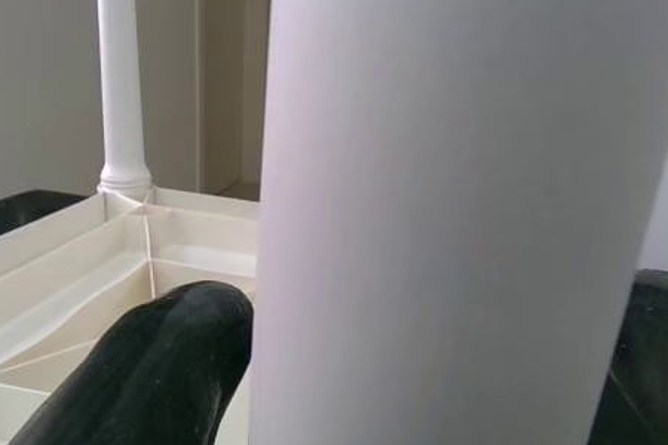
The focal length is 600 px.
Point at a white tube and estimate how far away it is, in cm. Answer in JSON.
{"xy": [481, 52], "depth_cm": 5.5}
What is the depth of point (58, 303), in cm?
41.3
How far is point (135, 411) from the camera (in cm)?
6.4
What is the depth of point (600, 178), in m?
0.060
